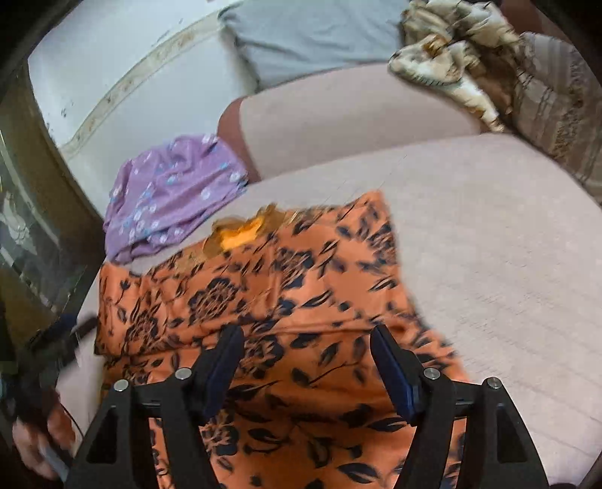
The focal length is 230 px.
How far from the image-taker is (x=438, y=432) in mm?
44

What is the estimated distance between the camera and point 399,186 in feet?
1.114

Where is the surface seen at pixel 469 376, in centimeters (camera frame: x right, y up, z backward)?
(13.4, -9.2, -13.7)

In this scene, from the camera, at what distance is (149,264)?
0.425 m

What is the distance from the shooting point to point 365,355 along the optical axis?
16.4 cm

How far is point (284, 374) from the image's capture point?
0.560ft

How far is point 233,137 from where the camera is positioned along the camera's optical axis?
50.4 centimetres

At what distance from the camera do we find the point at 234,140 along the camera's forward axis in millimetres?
505

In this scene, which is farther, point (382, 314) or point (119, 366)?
point (119, 366)

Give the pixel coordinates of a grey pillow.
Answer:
(320, 34)

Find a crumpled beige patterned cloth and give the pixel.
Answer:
(451, 56)

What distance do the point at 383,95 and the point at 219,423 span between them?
657 millimetres

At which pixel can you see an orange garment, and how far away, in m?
(282,285), 0.237 m

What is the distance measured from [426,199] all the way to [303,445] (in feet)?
1.101

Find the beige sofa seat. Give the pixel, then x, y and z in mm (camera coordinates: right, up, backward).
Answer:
(489, 245), at (220, 23, -211)

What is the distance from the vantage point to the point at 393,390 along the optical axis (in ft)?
0.252

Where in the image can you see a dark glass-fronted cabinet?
(29, 225)

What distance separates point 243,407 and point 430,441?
0.158 m

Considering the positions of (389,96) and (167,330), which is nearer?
(167,330)

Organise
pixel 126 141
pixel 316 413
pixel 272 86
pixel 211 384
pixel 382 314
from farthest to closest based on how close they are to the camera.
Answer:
pixel 126 141
pixel 272 86
pixel 382 314
pixel 316 413
pixel 211 384

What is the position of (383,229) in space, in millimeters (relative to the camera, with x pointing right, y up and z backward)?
(88, 40, -249)

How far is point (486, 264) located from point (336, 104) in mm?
468

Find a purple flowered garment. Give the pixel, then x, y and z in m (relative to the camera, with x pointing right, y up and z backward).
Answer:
(169, 192), at (-0.316, 0.169, -0.454)
